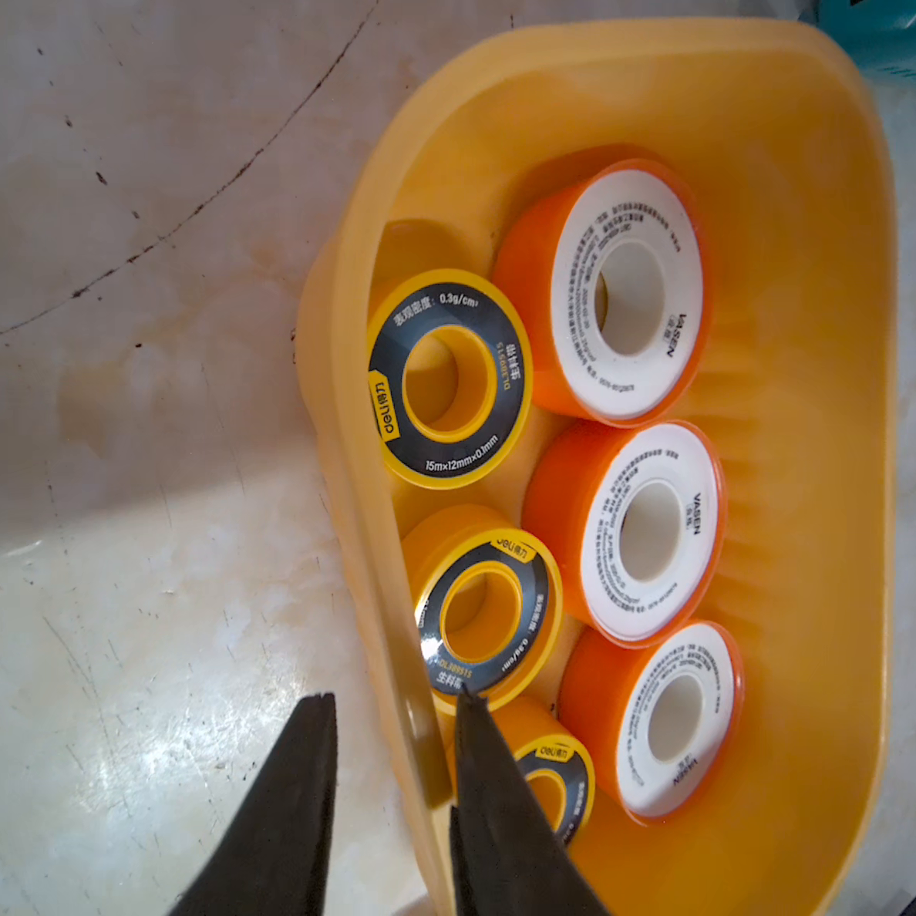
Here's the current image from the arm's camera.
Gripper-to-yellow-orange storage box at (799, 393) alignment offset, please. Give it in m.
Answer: 0.133 meters right and 0.025 meters up
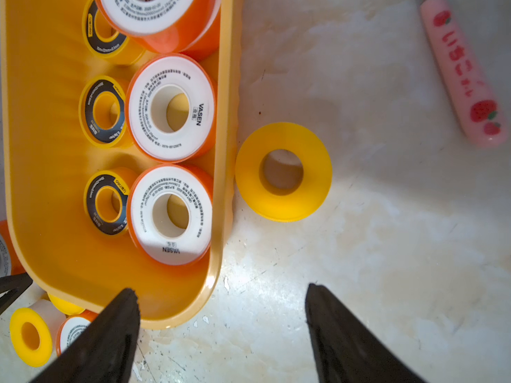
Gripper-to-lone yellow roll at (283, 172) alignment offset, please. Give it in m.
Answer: 0.042 meters right and 0.010 meters up
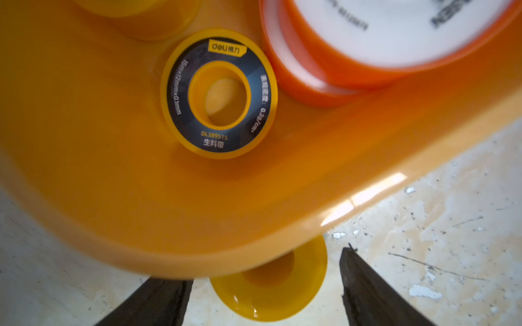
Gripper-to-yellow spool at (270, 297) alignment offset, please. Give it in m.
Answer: 0.004 meters right and 0.008 meters down
